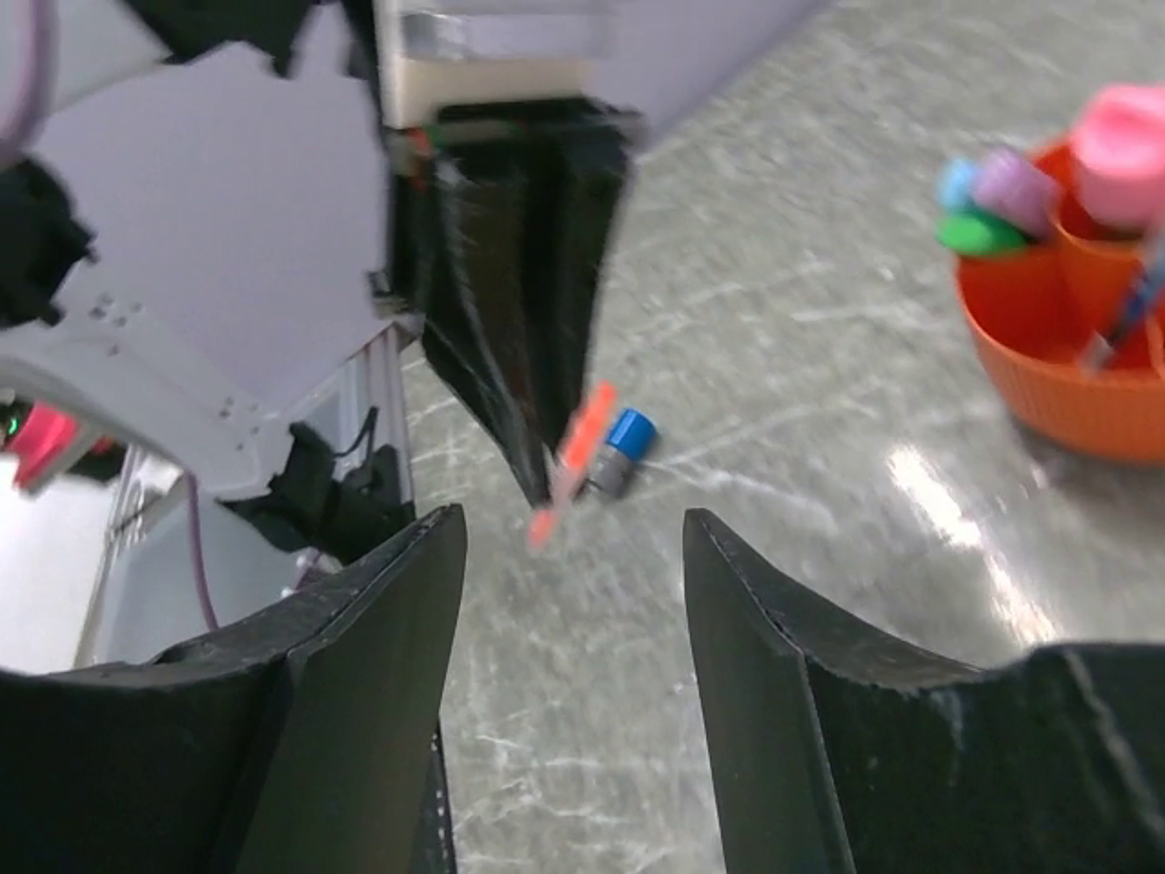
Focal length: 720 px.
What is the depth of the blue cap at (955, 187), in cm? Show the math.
Real size: about 2.5 cm
Opposite edges: (951, 212), (961, 158)
Size in the image = sqrt((961 - 951)^2 + (212 - 158)^2) = 55 px
Depth = focal length * real size / size in the image = 720 * 2.5 / 55 = 32.7 cm
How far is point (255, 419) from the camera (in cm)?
52.7
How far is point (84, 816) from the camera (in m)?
0.05
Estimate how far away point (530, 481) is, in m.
0.26
